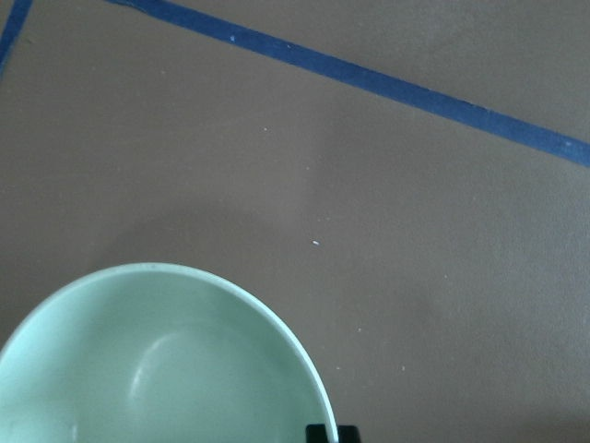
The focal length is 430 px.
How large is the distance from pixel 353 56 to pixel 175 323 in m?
0.149

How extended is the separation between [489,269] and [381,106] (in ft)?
0.298

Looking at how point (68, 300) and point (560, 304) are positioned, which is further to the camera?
point (560, 304)

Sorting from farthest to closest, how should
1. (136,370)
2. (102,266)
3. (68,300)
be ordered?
(102,266) → (136,370) → (68,300)

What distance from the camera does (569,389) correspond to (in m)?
0.189

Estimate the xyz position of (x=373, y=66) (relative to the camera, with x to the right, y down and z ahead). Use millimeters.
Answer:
(37, -73, 204)

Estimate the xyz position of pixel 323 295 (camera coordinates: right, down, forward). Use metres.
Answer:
(0.013, 0.036, 0.201)

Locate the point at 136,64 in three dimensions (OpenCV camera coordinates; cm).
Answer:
(-8.0, -7.8, 21.4)

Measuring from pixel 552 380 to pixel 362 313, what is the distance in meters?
0.089

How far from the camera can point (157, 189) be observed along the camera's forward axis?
0.689ft

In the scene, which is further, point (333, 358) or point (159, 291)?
point (333, 358)

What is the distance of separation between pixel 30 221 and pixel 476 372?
227 millimetres

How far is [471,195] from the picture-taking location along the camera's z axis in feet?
0.647

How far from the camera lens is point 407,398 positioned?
0.195 metres

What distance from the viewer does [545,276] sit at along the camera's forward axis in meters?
0.193

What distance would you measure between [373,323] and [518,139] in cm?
10.8

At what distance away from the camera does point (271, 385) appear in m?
0.189

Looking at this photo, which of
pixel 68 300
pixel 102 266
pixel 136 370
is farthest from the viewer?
pixel 102 266

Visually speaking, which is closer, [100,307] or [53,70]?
[100,307]

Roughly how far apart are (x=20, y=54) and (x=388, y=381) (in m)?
0.246

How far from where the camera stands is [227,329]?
0.627ft

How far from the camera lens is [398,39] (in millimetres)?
203

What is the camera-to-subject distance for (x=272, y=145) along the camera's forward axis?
0.206m
